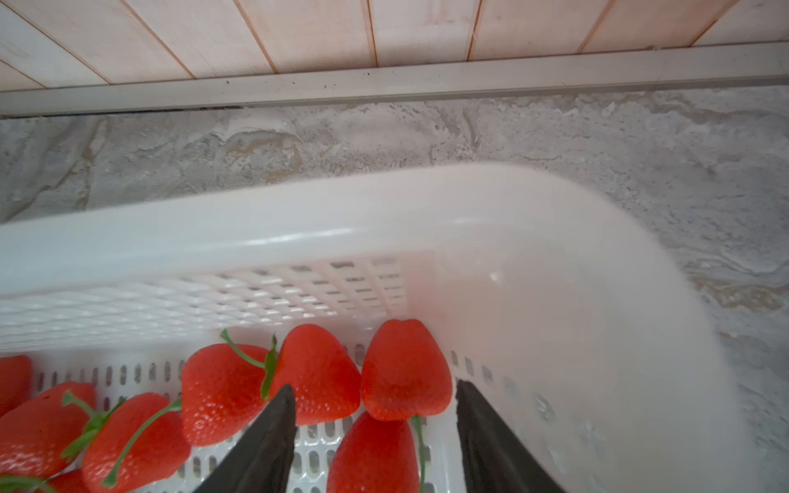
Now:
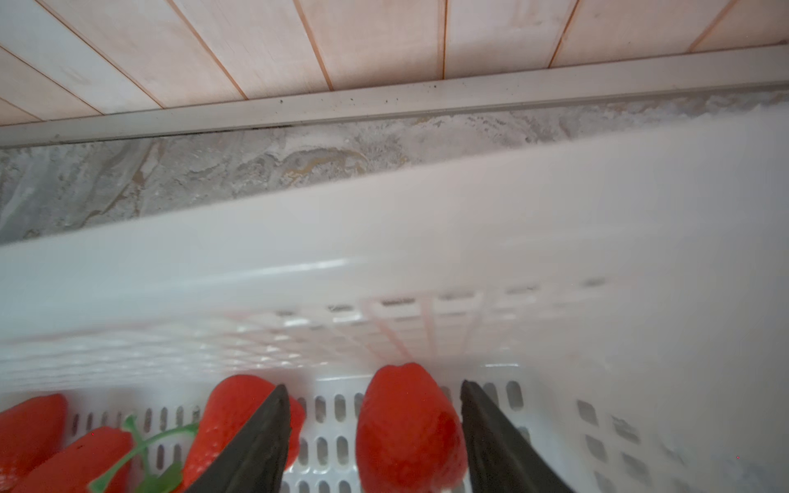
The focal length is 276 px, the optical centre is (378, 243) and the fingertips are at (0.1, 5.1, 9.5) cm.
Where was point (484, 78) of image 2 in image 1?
[411, 68]
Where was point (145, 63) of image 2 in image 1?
[87, 40]
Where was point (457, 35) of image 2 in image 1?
[382, 29]
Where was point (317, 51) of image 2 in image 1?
[256, 35]
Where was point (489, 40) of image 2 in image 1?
[411, 34]
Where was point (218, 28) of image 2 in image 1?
[157, 10]
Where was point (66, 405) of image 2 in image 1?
[31, 365]
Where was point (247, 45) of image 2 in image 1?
[187, 27]
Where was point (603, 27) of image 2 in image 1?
[505, 28]
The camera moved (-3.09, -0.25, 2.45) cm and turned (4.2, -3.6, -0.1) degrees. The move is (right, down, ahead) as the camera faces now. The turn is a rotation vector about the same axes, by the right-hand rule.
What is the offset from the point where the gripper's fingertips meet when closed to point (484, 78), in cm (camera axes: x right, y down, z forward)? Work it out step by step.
Same point in image 1: (411, 68)
Lens distortion: small
With the camera's turn undone = (411, 68) rotated by (-4.2, 3.6, 0.1) degrees = (427, 94)
Shift in x = 427 - 484 = -57 px
Pixels from centre = 427 - 378 = 49 px
Depth = (focal length × move right - pixels from centre × move ahead) / shift = (276 × (-3.09) - 49 × 2.45) / (-57) = (-852.84 - 120.05) / (-57) = -972.89 / (-57) = 17.1 cm
Right of the camera ≈ 6.6 cm
Down from the camera ≈ -9.6 cm
Offset = (right, down, depth) - fingertips = (6.6, -9.6, 17.1) - (0.1, 5.1, 9.5) = (6.5, -14.7, 7.6) cm
Between the fingers? no
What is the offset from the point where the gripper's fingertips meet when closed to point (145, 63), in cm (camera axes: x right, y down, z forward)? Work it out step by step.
Same point in image 1: (87, 40)
Lens distortion: small
With the camera's turn undone = (87, 40) rotated by (-4.2, 3.6, 0.1) degrees = (134, 80)
Shift in y = 80 - 63 = 17 px
Pixels from centre = 80 - 243 = -163 px
Depth = (focal length × move down - pixels from centre × move ahead) / shift = (276 × (-0.25) - (-163) × 2.45) / 17 = (-69 - (-399.35)) / 17 = 330.35 / 17 = 19.4 cm
Right of the camera ≈ -16.4 cm
Down from the camera ≈ -11.8 cm
Offset = (right, down, depth) - fingertips = (-16.4, -11.8, 19.4) - (0.1, 5.1, 9.5) = (-16.5, -16.9, 9.9) cm
Between the fingers? no
